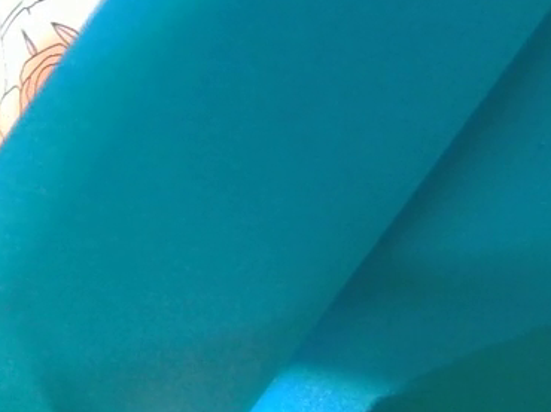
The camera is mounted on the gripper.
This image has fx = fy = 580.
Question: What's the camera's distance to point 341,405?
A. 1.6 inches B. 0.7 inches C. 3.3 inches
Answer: C

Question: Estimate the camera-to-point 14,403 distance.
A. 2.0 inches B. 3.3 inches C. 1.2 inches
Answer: B

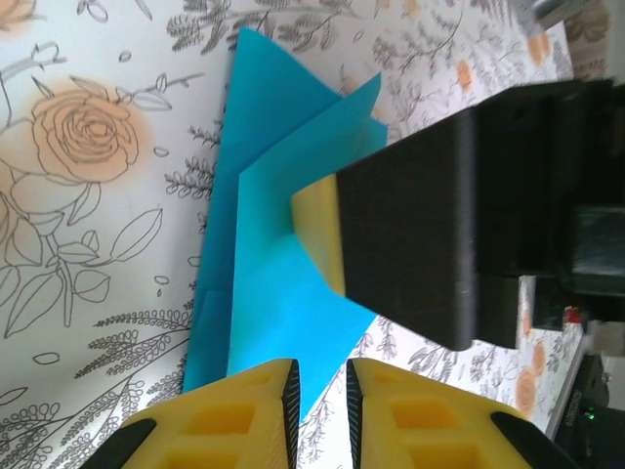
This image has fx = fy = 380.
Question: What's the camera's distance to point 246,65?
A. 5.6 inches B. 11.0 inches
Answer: A

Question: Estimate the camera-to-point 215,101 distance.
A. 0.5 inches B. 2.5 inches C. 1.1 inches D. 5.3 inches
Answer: D

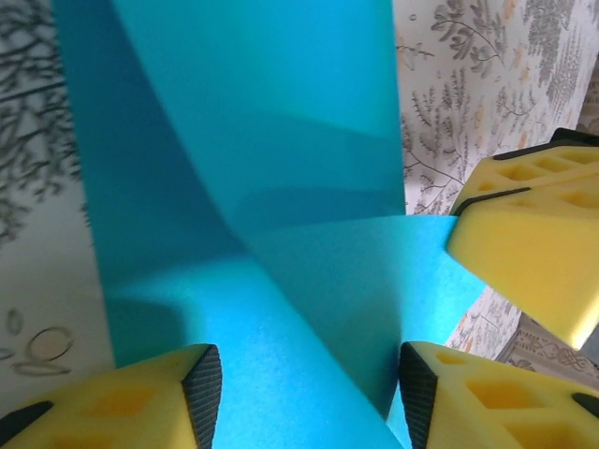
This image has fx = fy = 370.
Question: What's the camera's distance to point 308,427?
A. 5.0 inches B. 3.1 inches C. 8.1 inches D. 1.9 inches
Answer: A

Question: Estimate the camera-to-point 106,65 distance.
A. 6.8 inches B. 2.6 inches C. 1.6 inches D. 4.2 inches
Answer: B

